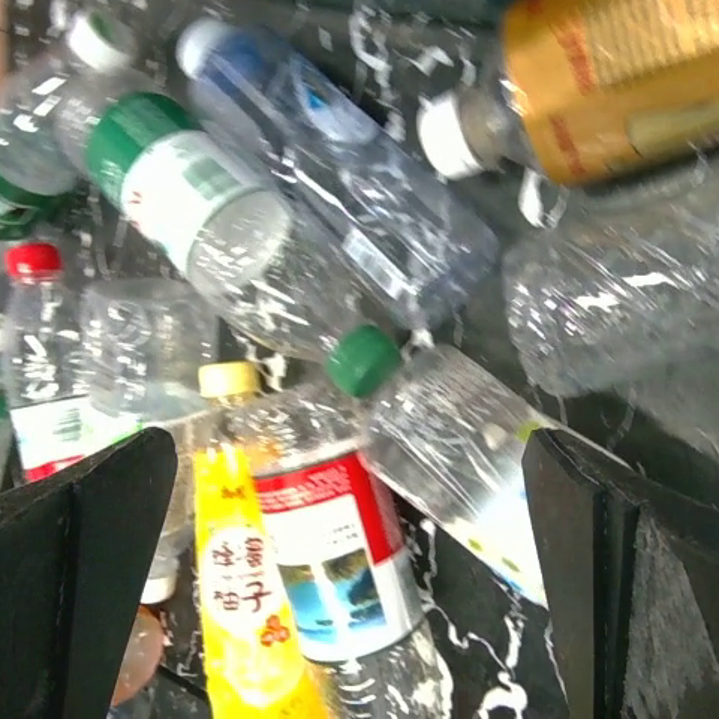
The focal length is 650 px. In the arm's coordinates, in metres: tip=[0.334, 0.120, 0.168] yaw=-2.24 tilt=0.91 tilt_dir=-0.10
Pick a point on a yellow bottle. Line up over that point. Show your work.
Yellow bottle: pixel (261, 685)
Going straight down, the gripper lands at: (565, 360)
Gap right in the picture ≈ -0.127 m
Gap up in the picture ≈ -0.165 m
Picture right, in the arm's axes = (cos(yaw), sin(yaw)) = (cos(-2.24), sin(-2.24)) = (-0.620, -0.784)
Picture up, in the arm's axes = (-sin(yaw), cos(yaw)) = (0.784, -0.620)
Move = gap right × picture right + gap up × picture up = -0.127 × (-0.620, -0.784) + (-0.165) × (0.784, -0.620) = (-0.051, 0.202) m
Target = tip + move = (0.334, 0.120) + (-0.051, 0.202) = (0.283, 0.322) m
Distance to move = √((-0.051)² + 0.202²) = 0.208 m
Lined up before the move (within 0.02 m)? 0.208 ≥ 0.02, so no
